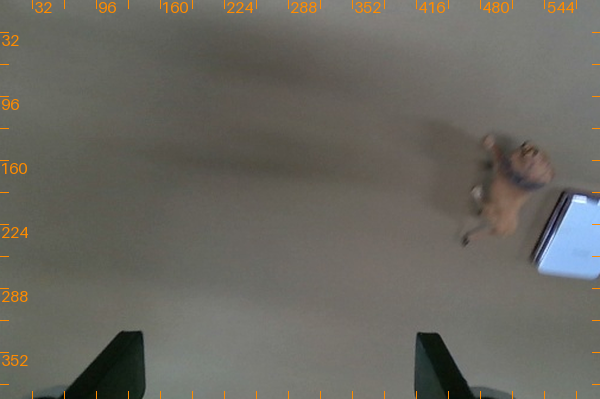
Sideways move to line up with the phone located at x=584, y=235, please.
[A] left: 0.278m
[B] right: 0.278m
B
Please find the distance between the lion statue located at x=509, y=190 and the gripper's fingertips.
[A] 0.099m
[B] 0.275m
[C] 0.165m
B
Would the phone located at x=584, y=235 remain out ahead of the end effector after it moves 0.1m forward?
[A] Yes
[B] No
A
